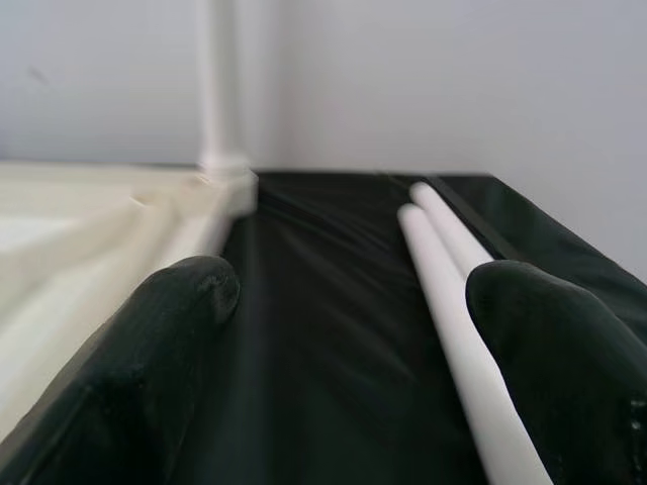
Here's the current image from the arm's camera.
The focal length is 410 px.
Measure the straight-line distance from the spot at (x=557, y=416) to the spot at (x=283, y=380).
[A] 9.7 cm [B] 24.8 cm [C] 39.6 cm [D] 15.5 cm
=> D
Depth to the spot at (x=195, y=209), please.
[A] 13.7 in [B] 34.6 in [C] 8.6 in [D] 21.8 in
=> A
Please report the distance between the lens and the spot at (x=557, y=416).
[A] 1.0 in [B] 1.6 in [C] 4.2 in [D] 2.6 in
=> D
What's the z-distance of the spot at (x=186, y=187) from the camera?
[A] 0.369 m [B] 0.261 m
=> A
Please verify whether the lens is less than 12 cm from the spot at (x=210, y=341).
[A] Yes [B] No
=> A
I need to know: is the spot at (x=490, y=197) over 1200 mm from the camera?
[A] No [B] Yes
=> A
